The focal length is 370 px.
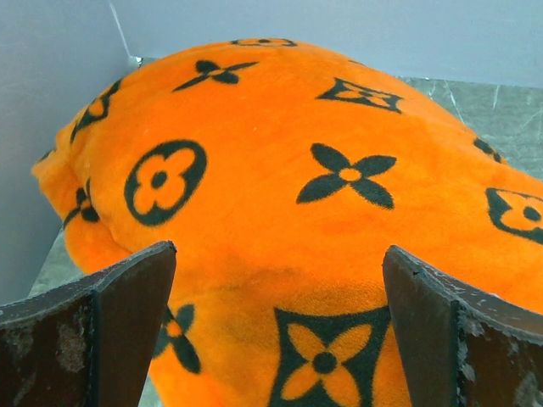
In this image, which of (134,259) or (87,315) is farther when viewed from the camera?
(134,259)

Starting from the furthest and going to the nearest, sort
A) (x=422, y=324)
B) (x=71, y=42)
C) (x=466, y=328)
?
(x=71, y=42) → (x=422, y=324) → (x=466, y=328)

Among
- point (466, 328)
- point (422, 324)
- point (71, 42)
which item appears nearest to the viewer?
point (466, 328)

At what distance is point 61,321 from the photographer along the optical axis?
7.9 cm

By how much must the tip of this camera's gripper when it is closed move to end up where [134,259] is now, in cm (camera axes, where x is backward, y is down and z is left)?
(3.0, 0.0, 4.6)

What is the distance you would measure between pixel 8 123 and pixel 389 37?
1.766ft

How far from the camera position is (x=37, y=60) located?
457 millimetres

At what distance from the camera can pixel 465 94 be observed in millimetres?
600

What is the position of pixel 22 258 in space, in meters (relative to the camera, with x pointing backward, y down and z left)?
(-0.451, 0.065, 0.296)

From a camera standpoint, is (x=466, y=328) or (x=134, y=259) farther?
(x=134, y=259)

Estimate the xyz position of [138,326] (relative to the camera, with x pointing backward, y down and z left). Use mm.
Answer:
(-116, 39, 41)

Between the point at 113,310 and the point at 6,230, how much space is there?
1.366 feet

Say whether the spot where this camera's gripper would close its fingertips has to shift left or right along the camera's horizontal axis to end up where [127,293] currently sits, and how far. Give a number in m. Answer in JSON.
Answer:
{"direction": "left", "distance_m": 0.044}

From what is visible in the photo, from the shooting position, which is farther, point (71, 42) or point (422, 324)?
point (71, 42)

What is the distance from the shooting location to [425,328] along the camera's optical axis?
0.322 feet

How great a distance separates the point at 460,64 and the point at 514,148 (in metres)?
0.17

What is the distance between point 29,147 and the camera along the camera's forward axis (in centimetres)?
45.3

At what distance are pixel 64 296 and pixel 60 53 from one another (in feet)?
1.69

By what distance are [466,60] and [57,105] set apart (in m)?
0.62

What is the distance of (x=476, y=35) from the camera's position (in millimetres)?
553

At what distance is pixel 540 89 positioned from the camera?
0.60 m

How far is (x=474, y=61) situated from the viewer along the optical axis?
0.59 m

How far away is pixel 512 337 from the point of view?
5.9 cm

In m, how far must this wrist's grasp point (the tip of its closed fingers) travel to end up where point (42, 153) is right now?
0.45

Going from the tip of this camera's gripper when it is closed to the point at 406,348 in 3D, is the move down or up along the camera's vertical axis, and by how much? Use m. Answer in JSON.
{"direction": "down", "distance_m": 0.028}

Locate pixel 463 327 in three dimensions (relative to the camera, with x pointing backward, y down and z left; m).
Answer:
(-0.076, 0.027, -0.042)

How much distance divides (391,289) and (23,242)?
1.531 ft
